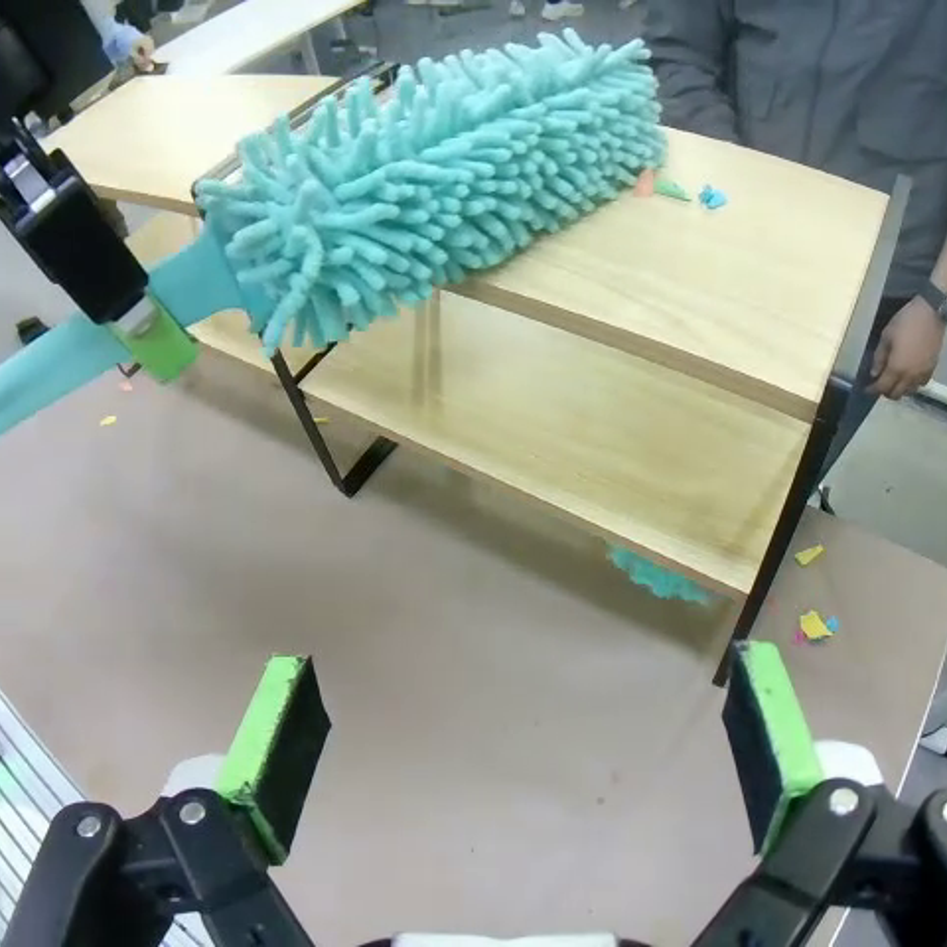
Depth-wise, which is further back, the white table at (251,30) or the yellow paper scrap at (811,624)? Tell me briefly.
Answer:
The white table is further away.
